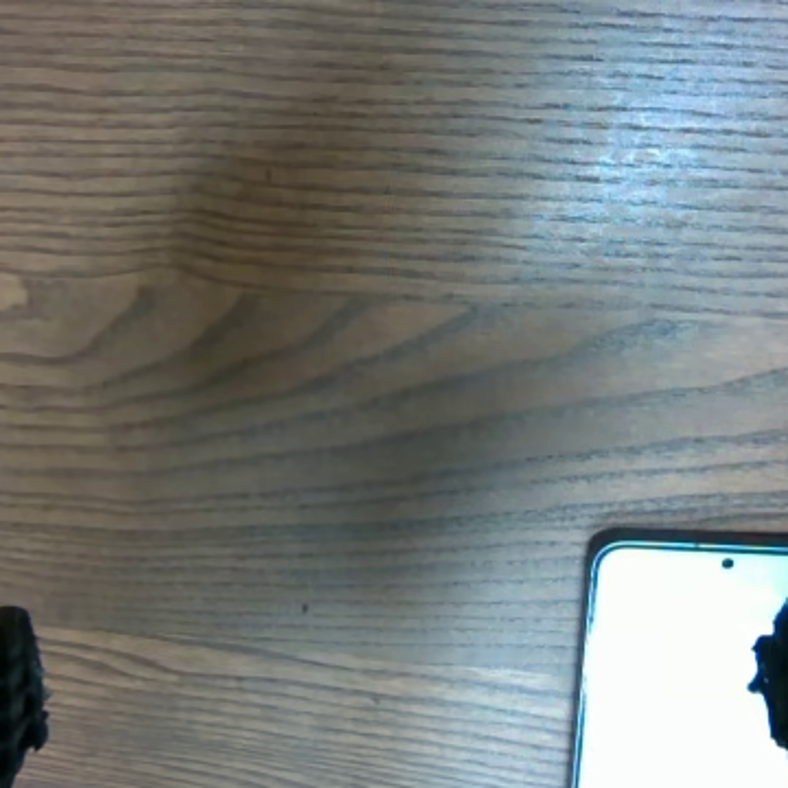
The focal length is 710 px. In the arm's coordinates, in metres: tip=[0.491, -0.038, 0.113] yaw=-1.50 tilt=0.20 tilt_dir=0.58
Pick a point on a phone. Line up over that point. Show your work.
Phone: at (686, 589)
Going straight down, the gripper lands at: (423, 400)
Gap right in the image ≈ 0.080 m
Gap up in the image ≈ -0.055 m
Image right, in the arm's axes = (cos(yaw), sin(yaw)) = (cos(-1.50), sin(-1.50)) = (0.071, -0.997)
Image up, in the arm's axes = (-sin(yaw), cos(yaw)) = (0.997, 0.071)
Move = gap right × image right + gap up × image up = 0.080 × (0.071, -0.997) + (-0.055) × (0.997, 0.071) = (-0.049, -0.084) m
Target = tip + move = (0.491, -0.038) + (-0.049, -0.084) = (0.442, -0.122) m
Distance to move = √((-0.049)² + (-0.084)²) = 0.097 m
Lined up to begin with (within 0.02 m)? 0.097 ≥ 0.02, so no
